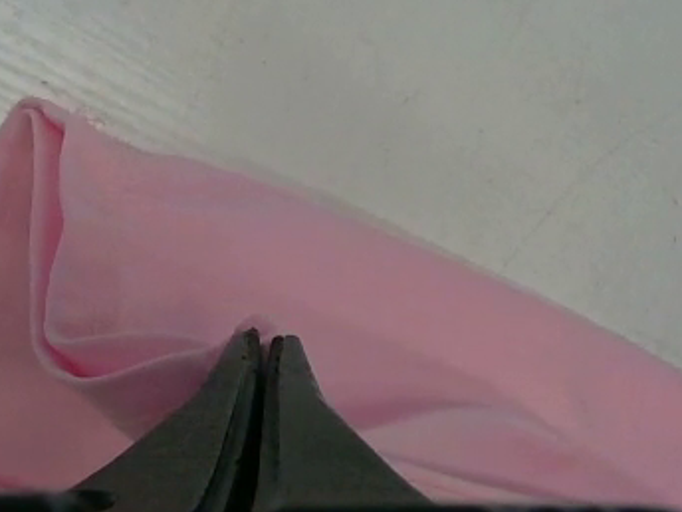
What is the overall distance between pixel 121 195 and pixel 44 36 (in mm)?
51

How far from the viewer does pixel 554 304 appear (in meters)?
0.318

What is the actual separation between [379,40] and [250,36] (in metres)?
0.047

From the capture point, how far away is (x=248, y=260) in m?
0.253

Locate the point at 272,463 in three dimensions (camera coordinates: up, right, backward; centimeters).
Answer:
(-2.3, -0.8, -8.5)

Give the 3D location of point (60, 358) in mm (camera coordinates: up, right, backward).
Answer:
(-30, -83, -226)

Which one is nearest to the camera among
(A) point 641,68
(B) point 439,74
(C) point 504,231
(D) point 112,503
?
(D) point 112,503

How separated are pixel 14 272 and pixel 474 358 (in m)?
0.168

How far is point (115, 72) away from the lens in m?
0.232

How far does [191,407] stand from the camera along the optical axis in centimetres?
10.2

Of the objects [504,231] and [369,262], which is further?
[504,231]

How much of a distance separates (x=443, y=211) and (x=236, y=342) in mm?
165

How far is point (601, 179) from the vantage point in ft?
1.060

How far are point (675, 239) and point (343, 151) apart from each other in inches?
6.51

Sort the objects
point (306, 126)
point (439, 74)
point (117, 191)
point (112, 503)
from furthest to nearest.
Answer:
1. point (439, 74)
2. point (306, 126)
3. point (117, 191)
4. point (112, 503)

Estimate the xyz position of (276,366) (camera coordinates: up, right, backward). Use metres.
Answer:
(-0.017, -0.010, -0.122)

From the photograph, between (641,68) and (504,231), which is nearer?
(504,231)

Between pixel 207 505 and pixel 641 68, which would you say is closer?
pixel 207 505

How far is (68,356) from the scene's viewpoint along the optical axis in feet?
0.738

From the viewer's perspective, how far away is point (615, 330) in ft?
1.099

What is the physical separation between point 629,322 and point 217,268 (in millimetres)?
188

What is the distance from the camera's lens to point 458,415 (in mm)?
296

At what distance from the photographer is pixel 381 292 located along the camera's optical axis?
278 millimetres
